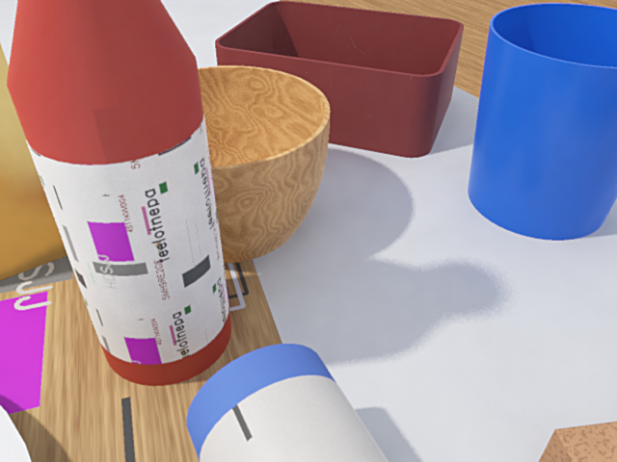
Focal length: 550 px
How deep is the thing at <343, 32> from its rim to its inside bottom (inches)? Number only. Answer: 2.2
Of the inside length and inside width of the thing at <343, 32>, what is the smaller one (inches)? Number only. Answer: 4.5
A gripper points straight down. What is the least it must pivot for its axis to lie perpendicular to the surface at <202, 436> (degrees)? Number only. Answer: 65
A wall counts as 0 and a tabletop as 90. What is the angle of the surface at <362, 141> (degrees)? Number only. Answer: 0
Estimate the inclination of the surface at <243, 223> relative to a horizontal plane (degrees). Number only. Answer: 79
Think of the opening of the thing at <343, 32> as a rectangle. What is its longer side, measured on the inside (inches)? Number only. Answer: 6.3
